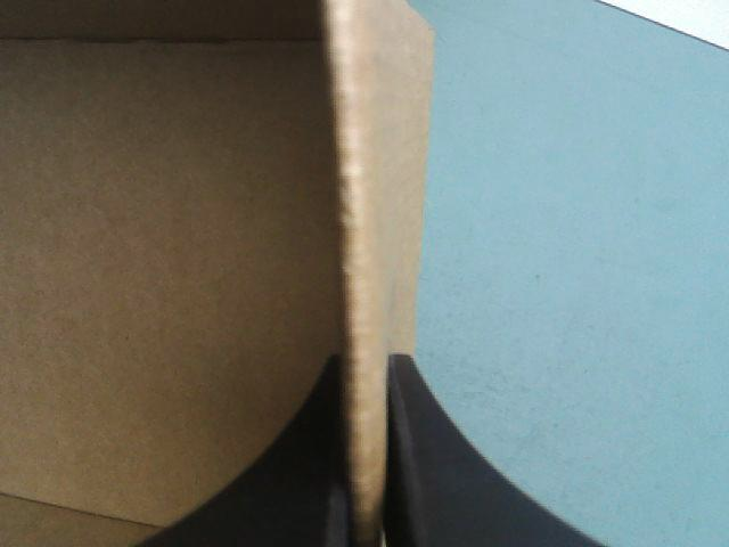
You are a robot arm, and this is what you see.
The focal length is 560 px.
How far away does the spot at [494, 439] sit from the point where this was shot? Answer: roughly 32.8 cm
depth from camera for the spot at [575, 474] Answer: roughly 32.6 cm
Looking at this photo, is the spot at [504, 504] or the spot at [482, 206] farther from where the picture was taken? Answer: the spot at [482, 206]
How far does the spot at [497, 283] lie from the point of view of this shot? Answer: roughly 35.2 cm
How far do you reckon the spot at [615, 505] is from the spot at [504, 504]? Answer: roughly 30.6 cm
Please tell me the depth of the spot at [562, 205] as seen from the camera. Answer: roughly 36.9 cm
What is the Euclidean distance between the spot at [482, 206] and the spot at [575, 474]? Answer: roughly 16.8 cm
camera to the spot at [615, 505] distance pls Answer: roughly 32.3 cm
